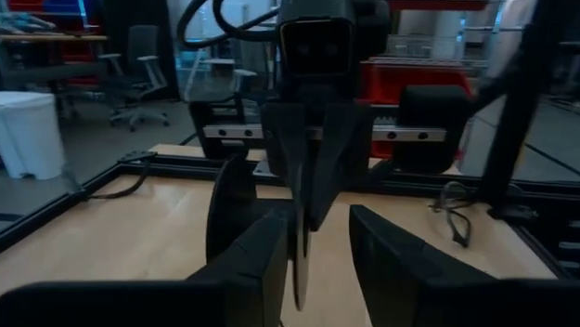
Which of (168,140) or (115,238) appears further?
(168,140)

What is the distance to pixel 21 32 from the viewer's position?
2765mm

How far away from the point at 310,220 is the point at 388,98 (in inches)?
74.70

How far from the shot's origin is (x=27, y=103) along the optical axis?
80.76 inches

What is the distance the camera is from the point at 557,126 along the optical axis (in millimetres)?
3567

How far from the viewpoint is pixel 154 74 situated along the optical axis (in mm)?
3356

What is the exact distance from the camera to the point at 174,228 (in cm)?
46.0

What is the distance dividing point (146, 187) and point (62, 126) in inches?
140.78

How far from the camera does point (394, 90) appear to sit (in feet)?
6.237

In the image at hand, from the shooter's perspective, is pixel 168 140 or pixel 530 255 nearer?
pixel 530 255

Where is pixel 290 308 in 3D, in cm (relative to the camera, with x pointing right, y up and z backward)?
(0.0, -16.0, -32.7)

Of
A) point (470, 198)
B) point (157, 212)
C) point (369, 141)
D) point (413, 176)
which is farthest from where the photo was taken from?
point (413, 176)

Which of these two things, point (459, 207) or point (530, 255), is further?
point (459, 207)

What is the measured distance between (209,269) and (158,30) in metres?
4.001

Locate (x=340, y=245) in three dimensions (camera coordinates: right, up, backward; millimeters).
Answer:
(72, -118, -429)

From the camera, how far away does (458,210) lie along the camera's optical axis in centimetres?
52.1

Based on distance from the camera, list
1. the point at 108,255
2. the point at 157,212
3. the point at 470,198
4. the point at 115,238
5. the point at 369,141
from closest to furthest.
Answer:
the point at 369,141
the point at 108,255
the point at 115,238
the point at 157,212
the point at 470,198

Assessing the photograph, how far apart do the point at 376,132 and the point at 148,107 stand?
411.5cm

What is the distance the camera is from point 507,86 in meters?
0.478

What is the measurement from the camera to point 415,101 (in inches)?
7.53

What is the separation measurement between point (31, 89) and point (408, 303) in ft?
12.397

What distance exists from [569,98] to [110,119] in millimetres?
5846

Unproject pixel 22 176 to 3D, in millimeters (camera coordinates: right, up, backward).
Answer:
(-2039, -96, -2291)
